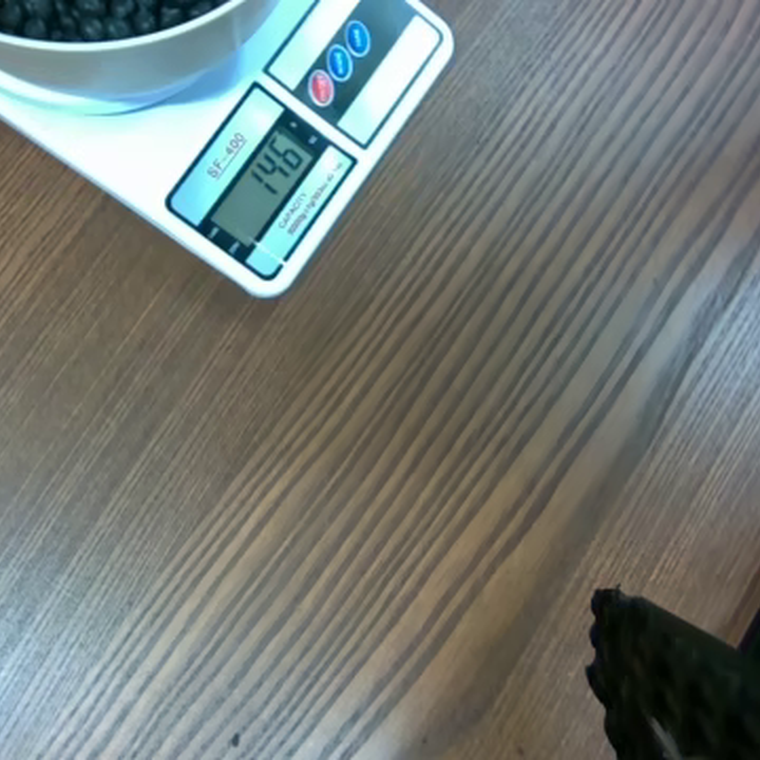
fingertips to the scale at (237, 161) along approach axis - 22.6 cm.
the scale at (237, 161) lateral side relative to the gripper - Left.
the bowl at (148, 64) left or right of hand - Left.
Up or down in image to aim the fingers at the bowl at (148, 64) - Up.
